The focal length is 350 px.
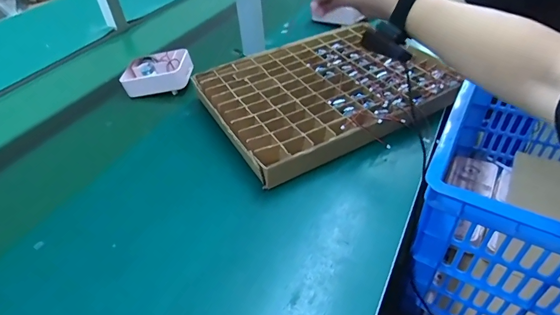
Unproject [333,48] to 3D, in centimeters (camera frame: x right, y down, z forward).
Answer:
(10.9, -22.4, 71.9)

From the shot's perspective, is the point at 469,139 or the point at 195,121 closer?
the point at 195,121

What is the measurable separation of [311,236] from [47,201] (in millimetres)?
476

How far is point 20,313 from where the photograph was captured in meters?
0.517

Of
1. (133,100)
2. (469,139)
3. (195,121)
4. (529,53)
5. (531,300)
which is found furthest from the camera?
(469,139)

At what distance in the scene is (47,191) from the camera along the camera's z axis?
2.037 feet

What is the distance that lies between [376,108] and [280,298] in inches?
13.12

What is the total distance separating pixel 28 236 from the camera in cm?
58.5

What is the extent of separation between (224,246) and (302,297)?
0.159 meters

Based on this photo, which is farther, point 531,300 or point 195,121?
point 195,121

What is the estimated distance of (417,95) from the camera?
58.7cm

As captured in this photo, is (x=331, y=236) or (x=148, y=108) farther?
(x=148, y=108)

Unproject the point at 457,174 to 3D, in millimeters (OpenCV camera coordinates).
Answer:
(412, 39, 816)

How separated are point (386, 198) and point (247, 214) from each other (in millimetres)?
204

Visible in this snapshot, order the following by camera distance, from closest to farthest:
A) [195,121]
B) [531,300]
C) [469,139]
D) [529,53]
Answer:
[529,53] < [531,300] < [195,121] < [469,139]

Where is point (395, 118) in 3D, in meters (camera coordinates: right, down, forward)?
(0.177, -0.060, 0.541)

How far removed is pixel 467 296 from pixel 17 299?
672mm

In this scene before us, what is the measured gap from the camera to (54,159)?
0.635 m

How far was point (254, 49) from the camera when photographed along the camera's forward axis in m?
0.808

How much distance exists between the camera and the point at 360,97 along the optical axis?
579mm

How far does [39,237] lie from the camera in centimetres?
59.2

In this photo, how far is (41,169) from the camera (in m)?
0.626

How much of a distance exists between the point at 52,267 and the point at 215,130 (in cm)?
34.4
